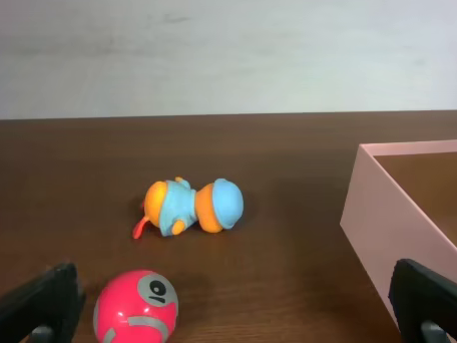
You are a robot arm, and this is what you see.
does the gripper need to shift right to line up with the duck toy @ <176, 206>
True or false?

false

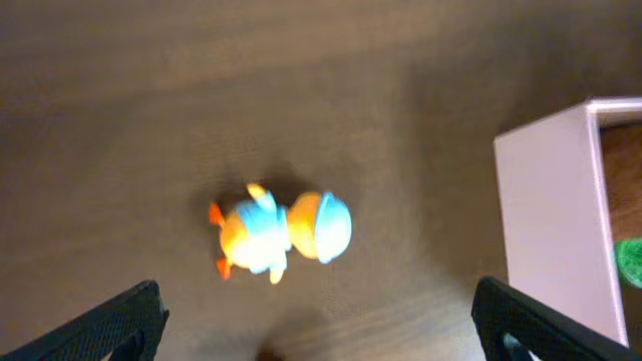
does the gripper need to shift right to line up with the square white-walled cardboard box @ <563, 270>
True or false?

true

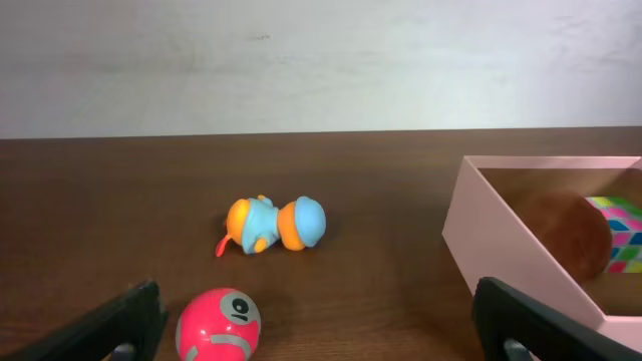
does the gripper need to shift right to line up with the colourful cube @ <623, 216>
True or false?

true

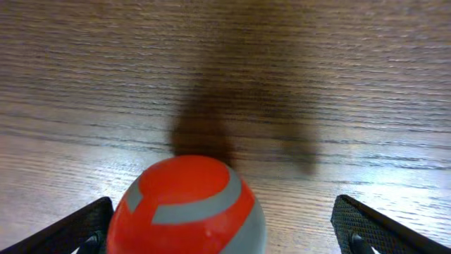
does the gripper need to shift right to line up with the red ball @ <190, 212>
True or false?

false

